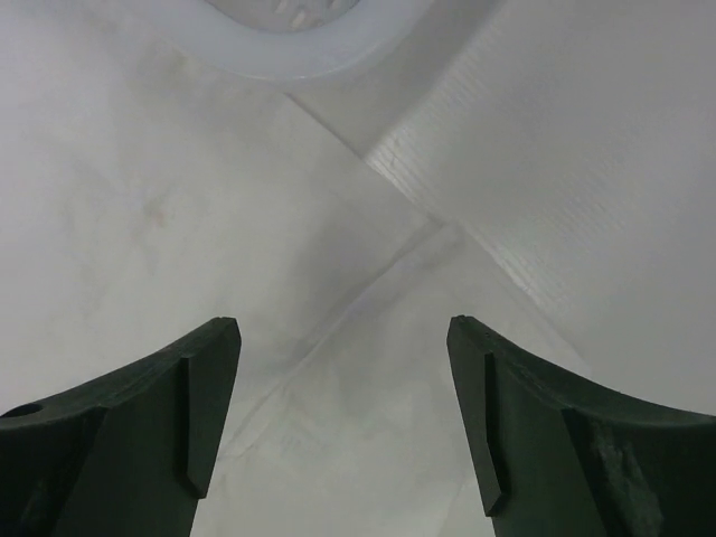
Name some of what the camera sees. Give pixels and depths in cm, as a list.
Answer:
- white cloth (369, 436): 21.9 cm

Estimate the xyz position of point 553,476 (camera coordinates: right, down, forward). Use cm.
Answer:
(3.2, 3.5, 7.3)

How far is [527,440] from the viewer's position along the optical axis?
0.277 feet

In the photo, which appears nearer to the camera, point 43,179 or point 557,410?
point 557,410

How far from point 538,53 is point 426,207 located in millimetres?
91

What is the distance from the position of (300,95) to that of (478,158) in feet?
0.294

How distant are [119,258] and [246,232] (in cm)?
6.3

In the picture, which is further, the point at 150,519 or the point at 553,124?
the point at 553,124

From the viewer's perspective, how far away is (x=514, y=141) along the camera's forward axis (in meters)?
0.210

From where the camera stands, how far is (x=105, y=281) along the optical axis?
211mm

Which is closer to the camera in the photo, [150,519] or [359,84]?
[150,519]

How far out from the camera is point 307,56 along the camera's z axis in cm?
10.6

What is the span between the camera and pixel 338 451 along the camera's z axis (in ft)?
0.718

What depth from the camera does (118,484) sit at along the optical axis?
76 mm

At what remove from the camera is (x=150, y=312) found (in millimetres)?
212

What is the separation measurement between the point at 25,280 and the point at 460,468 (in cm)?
23.4

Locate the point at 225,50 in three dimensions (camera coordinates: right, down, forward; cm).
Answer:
(-3.3, -5.4, 10.6)

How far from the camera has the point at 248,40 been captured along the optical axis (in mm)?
106
